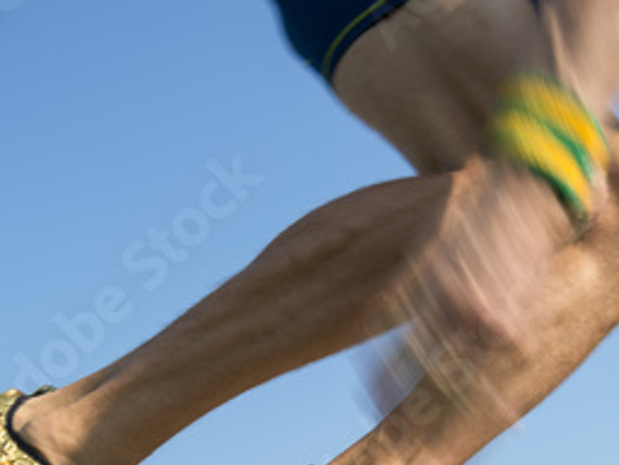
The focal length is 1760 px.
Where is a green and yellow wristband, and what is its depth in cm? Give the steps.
Position in the image: (552, 139)
Opposite edges: (508, 81), (593, 204)
Size in the image = √((593 − 508)² + (204 − 81)²) = 150 px
True size ≈ 9.4 cm
Distance = focal length × true size ÷ size in the image = 1760 × 9.4 ÷ 150 = 110.3 cm
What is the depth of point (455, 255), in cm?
106.8
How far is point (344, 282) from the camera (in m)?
1.467
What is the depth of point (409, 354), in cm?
105.6
